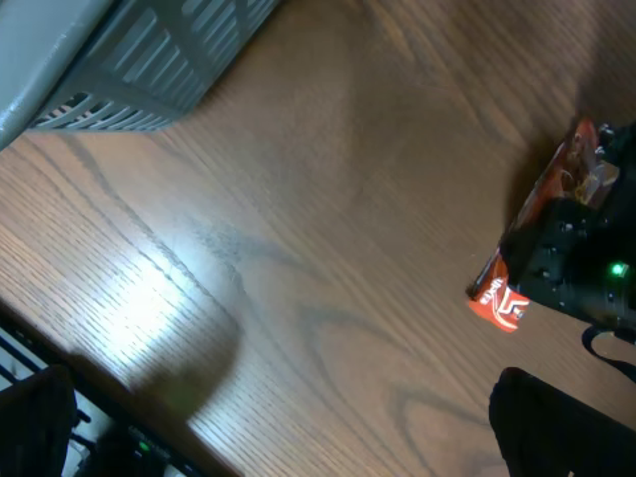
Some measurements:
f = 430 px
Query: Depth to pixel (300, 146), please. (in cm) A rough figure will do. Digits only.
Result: 36
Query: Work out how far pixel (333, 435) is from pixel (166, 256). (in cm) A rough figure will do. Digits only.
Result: 22
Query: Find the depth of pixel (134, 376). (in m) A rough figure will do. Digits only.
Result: 0.38
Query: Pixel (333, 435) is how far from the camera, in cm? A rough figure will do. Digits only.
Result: 39
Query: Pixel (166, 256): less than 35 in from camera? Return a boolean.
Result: True
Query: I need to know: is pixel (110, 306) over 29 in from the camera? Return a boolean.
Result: False
